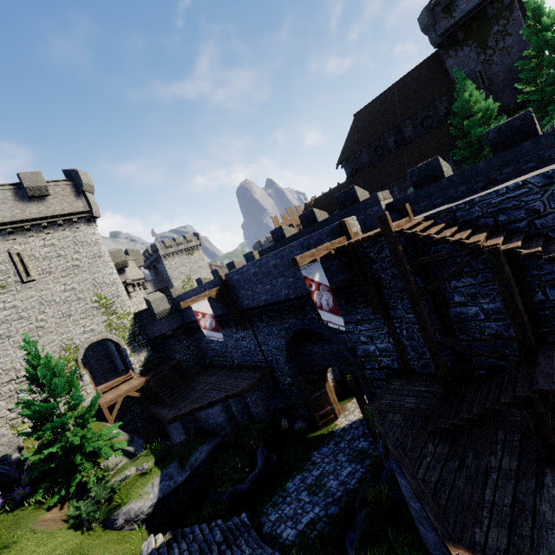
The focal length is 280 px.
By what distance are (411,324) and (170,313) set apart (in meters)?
19.9

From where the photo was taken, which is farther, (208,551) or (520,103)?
(520,103)

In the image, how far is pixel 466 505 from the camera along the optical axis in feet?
19.9

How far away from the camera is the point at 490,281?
8727 millimetres

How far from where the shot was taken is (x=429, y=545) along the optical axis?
7766 millimetres

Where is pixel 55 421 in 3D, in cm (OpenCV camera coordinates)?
(-1012, 653, 1262)

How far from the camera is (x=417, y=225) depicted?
965 centimetres

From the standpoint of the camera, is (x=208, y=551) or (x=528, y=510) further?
(x=208, y=551)

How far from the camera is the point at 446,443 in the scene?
25.5 feet

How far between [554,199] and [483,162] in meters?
4.21

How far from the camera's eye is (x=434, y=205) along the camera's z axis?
40.0 ft

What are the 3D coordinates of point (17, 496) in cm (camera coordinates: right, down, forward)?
(-1196, 1009, 1278)

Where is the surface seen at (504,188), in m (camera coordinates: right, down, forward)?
(6.37, -2.49, 7.79)

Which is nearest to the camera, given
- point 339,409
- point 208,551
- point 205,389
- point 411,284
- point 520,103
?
point 411,284

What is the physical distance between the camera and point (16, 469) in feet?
47.2

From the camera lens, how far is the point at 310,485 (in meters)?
12.8

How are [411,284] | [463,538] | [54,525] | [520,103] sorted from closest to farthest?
[463,538] → [411,284] → [54,525] → [520,103]

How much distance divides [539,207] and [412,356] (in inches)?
262

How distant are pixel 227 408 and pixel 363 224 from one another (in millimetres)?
13602

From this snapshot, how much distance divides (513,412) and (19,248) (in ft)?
94.3

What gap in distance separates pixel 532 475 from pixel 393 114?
38.0m

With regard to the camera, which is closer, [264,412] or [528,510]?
[528,510]

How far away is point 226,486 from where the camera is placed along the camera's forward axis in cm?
1334
